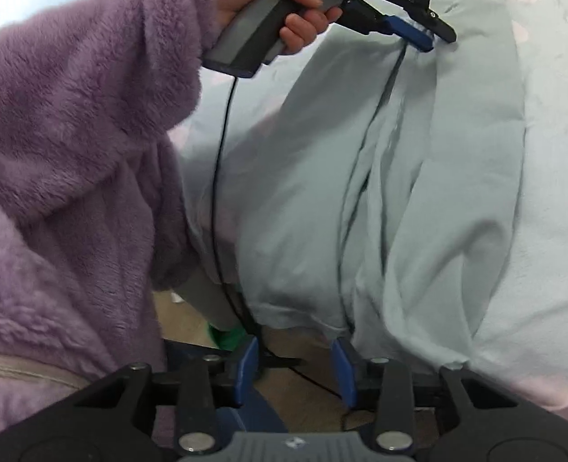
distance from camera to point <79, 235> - 0.21 metres.
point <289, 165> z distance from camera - 0.32 metres.
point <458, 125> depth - 0.26 metres.
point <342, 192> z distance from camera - 0.28 metres.
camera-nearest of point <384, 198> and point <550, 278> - Point <550, 278>.
